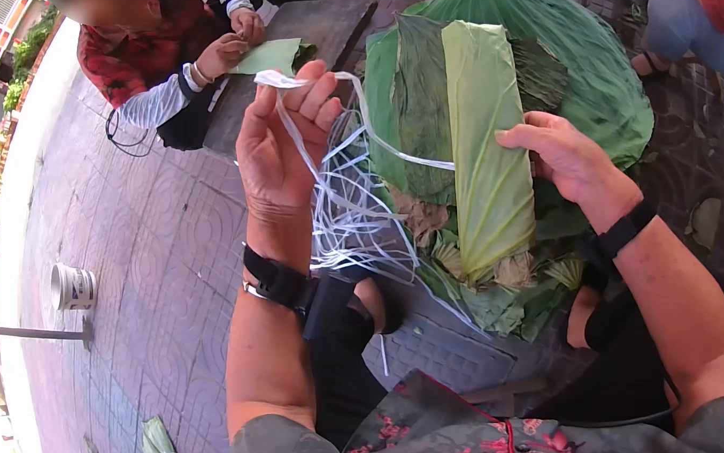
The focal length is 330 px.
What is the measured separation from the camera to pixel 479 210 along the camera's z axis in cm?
33.6

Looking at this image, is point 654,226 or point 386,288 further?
point 386,288

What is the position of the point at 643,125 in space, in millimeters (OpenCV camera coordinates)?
(382, -130, 308)

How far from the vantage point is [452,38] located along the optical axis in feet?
1.142

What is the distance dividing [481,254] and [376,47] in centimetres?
36.5

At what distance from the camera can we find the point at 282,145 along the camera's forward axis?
295mm

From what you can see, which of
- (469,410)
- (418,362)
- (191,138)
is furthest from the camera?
(418,362)

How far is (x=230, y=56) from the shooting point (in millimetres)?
606

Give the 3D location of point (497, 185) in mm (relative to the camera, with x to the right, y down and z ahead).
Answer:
(144, -42, 329)

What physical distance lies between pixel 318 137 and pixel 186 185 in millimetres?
1127

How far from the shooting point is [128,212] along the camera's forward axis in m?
1.385

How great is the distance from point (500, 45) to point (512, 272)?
25.9 cm

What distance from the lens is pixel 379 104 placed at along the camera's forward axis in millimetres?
479

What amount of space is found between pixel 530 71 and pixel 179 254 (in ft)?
4.195

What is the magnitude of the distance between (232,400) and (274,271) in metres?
0.153

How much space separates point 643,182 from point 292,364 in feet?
3.007

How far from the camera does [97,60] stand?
0.521 metres

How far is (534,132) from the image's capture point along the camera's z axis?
0.284 metres

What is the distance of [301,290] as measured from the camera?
0.309 meters

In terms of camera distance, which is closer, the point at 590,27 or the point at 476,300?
the point at 590,27

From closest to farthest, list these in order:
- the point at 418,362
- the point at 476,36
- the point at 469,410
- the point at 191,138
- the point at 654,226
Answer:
the point at 654,226, the point at 476,36, the point at 469,410, the point at 191,138, the point at 418,362

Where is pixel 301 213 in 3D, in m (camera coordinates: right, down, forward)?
(-0.059, -0.012, 0.318)

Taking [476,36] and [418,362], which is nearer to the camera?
[476,36]
